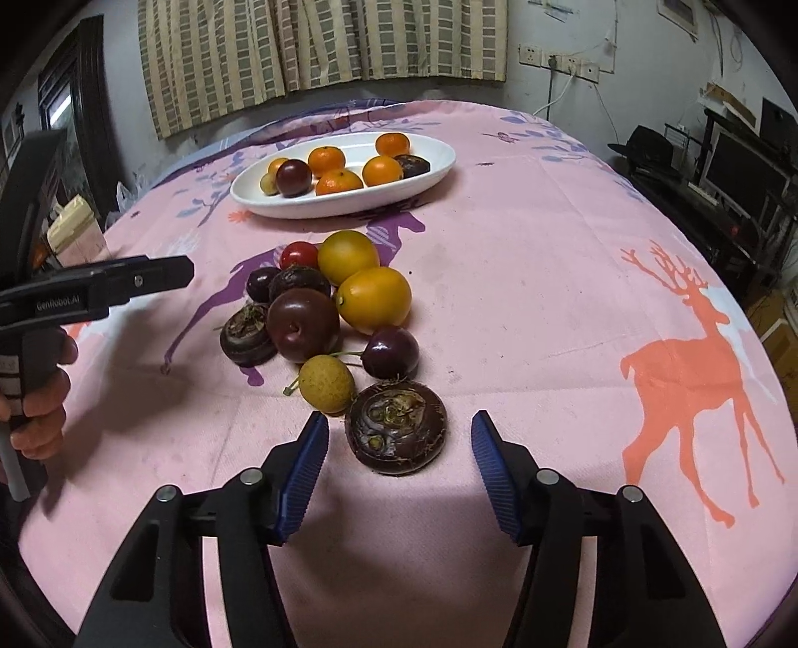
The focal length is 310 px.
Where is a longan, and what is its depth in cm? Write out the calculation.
Location: (327, 384)
Endpoints: (308, 402), (347, 366)
Size in the image = sqrt((347 - 308)^2 + (402 - 366)^2) = 53 px
True size ≈ 2.4 cm
Distance = focal length * true size / size in the image = 310 * 2.4 / 53 = 14.0 cm
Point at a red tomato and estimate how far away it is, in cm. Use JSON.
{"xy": [299, 255], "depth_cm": 19.1}
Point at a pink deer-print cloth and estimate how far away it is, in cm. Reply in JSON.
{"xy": [549, 240], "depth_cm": 22.0}
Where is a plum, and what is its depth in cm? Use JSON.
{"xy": [303, 324], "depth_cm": 14.1}
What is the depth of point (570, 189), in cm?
28.2
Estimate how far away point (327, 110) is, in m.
0.499
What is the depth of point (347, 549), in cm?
9.9
